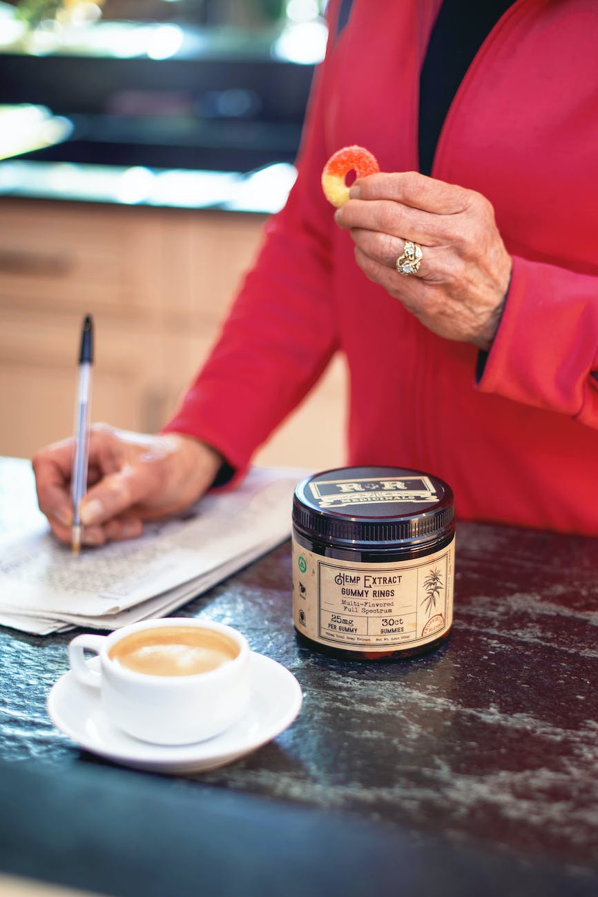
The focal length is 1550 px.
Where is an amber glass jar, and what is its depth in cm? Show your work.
Location: (371, 562)
Opposite edges: (371, 659), (373, 467)
Apparent size = √((373 − 371)² + (659 − 467)²) = 192 px
Actual size ≈ 10.1 cm
Distance from the camera = focal length × actual size / apparent size = 1550 × 10.1 / 192 = 81.5 cm
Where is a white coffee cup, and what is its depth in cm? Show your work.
Location: (167, 678)
Opposite edges: (72, 667), (248, 687)
Apparent size = √((248 − 72)² + (687 − 667)²) = 177 px
Actual size ≈ 8.3 cm
Distance from the camera = focal length × actual size / apparent size = 1550 × 8.3 / 177 = 72.7 cm
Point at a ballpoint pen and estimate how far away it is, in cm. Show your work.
Location: (81, 430)
Opposite edges: (74, 553), (89, 314)
Apparent size = √((89 − 74)² + (553 − 314)²) = 239 px
Actual size ≈ 15.6 cm
Distance from the camera = focal length × actual size / apparent size = 1550 × 15.6 / 239 = 101.2 cm
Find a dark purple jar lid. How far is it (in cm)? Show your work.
Location: (373, 507)
Opposite edges: (293, 507), (453, 508)
Apparent size = √((453 − 293)² + (508 − 507)²) = 160 px
Actual size ≈ 8.5 cm
Distance from the camera = focal length × actual size / apparent size = 1550 × 8.5 / 160 = 82.3 cm
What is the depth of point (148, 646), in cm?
76.1
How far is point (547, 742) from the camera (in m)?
0.74
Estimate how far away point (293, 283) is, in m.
1.14
